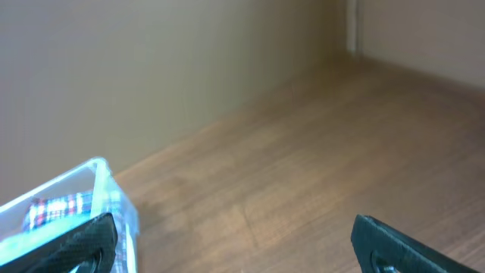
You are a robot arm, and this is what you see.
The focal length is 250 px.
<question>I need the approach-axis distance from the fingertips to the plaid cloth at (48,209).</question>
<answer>23.1 centimetres more.</answer>
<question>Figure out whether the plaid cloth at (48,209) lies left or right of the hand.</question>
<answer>The answer is left.</answer>
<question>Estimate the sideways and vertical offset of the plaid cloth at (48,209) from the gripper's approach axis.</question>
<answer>Move 30.9 centimetres to the left and 19.8 centimetres down.</answer>
